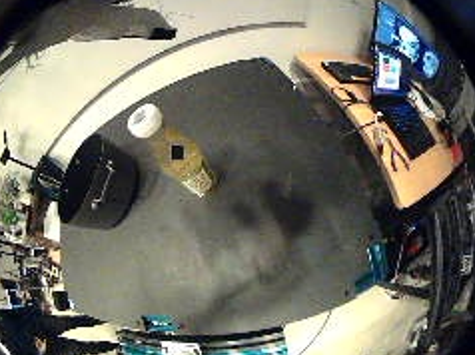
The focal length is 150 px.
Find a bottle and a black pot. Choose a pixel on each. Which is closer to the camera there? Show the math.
Bottle: at (180, 160), depth ~ 21.5 cm
Black pot: at (98, 188), depth ~ 28.8 cm
Depths: 21.5 < 28.8
Closer to the camera: bottle
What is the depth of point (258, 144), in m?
0.359
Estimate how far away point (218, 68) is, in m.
0.509
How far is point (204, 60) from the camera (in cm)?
49.2
